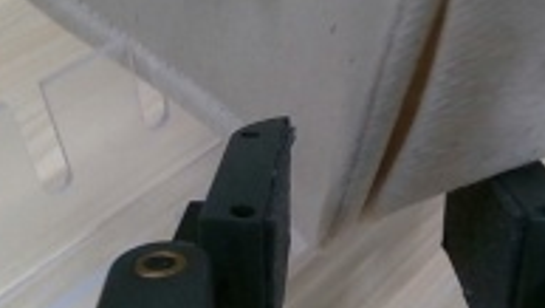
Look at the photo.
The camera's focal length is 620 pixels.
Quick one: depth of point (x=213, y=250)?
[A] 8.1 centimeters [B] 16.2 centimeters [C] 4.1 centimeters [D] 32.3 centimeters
[A] 8.1 centimeters
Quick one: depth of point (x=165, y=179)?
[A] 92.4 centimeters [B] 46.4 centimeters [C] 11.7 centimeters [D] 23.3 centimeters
[D] 23.3 centimeters
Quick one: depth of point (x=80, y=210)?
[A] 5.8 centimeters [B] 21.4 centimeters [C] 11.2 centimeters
[B] 21.4 centimeters
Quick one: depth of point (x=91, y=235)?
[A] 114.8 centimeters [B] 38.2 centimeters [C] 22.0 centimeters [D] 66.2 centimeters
[C] 22.0 centimeters
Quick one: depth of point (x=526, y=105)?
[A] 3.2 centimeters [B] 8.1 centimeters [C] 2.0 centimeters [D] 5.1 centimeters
[B] 8.1 centimeters
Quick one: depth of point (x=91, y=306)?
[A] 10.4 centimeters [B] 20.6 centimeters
[B] 20.6 centimeters
